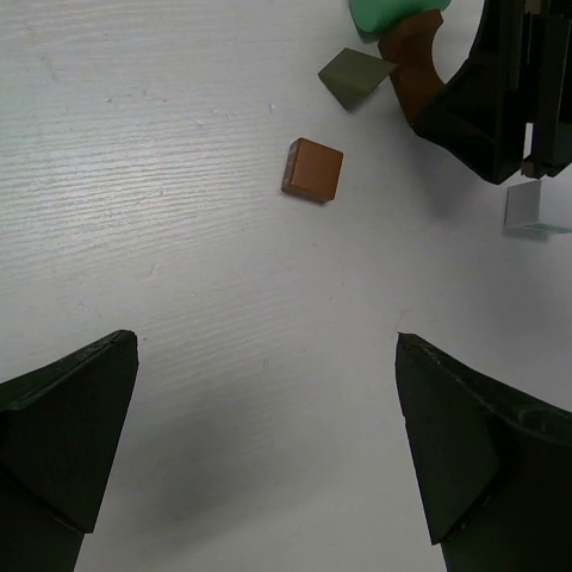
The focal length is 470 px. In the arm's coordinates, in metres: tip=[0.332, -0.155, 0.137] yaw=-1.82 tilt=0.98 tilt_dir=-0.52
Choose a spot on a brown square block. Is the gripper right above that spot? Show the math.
Brown square block: at (311, 175)
Going straight down, the gripper lands at: (191, 328)
Error right in the image ≈ 0.064 m
Error up in the image ≈ 0.089 m
Image right, in the arm's axes = (cos(yaw), sin(yaw)) = (cos(-1.82), sin(-1.82)) = (-0.247, -0.969)
Image up, in the arm's axes = (-sin(yaw), cos(yaw)) = (0.969, -0.247)
Move = error right · image right + error up · image up = 0.064 · (-0.247, -0.969) + 0.089 · (0.969, -0.247) = (0.070, -0.084) m
Target = tip + move = (0.332, -0.155) + (0.070, -0.084) = (0.402, -0.239) m
Distance to move = √(0.070² + (-0.084)²) = 0.109 m
Lined up (within 0.02 m)? 0.109 ≥ 0.02, so no
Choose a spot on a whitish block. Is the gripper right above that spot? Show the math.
Whitish block: at (547, 207)
Going straight down, the gripper lands at: (191, 328)
Error right in the image ≈ 0.233 m
Error up in the image ≈ 0.081 m
Image right, in the arm's axes = (cos(yaw), sin(yaw)) = (cos(-1.82), sin(-1.82)) = (-0.247, -0.969)
Image up, in the arm's axes = (-sin(yaw), cos(yaw)) = (0.969, -0.247)
Move = error right · image right + error up · image up = 0.233 · (-0.247, -0.969) + 0.081 · (0.969, -0.247) = (0.021, -0.246) m
Target = tip + move = (0.332, -0.155) + (0.021, -0.246) = (0.353, -0.401) m
Distance to move = √(0.021² + (-0.246)²) = 0.247 m
Lined up (within 0.02 m)? 0.247 ≥ 0.02, so no
